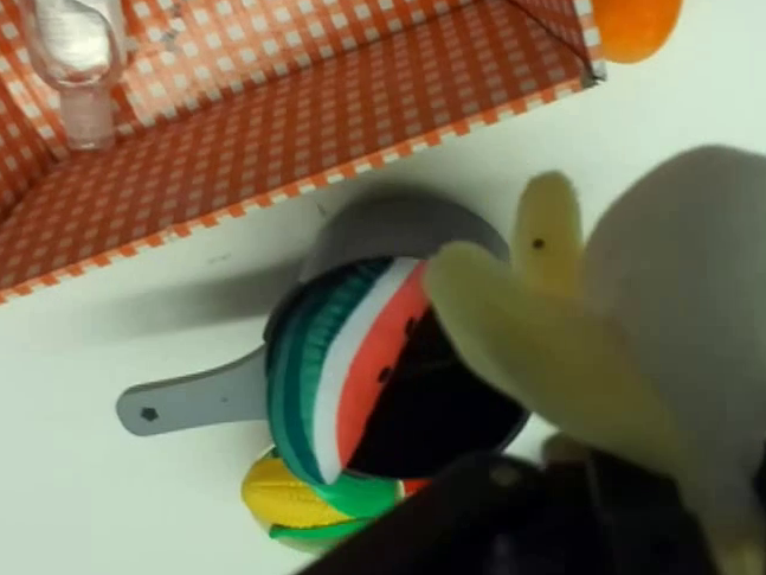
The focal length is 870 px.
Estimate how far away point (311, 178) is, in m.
0.31
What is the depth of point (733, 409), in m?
0.13
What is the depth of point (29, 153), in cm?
38.3
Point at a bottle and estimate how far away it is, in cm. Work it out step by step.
Location: (73, 10)
Endpoints: (23, 21), (121, 4)
Apparent size = √((121 − 23)² + (21 − 4)²) = 99 px
True size ≈ 3.9 cm
Distance = focal length × true size / apparent size = 870 × 3.9 / 99 = 34.3 cm
